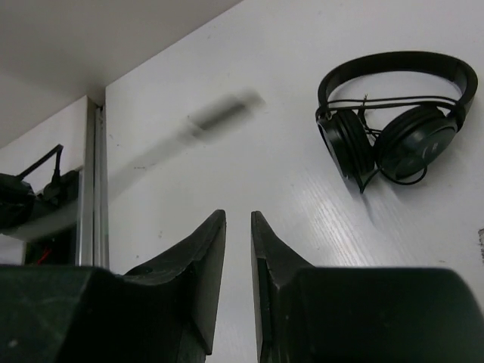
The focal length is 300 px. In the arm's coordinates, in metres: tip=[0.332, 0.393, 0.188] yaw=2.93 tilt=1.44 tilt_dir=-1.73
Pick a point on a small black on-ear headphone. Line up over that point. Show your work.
Small black on-ear headphone: at (416, 138)
Where the gripper would land: (309, 285)
Offset right in the picture ≈ 0.113 m
Offset up in the picture ≈ 0.095 m
Picture right, in the arm's axes = (cos(yaw), sin(yaw)) = (cos(2.93), sin(2.93)) = (-0.978, 0.210)
Picture up, in the arm's axes = (-sin(yaw), cos(yaw)) = (-0.210, -0.978)
Move = offset right * picture right + offset up * picture up = 0.113 * (-0.978, 0.210) + 0.095 * (-0.210, -0.978) = (-0.130, -0.069) m
Goal = tip + move = (0.332, 0.393) + (-0.130, -0.069) = (0.202, 0.324) m
Length of the move = sqrt((-0.130)^2 + (-0.069)^2) = 0.147 m
Already lined up (within 0.02 m)? 0.147 >= 0.02, so no
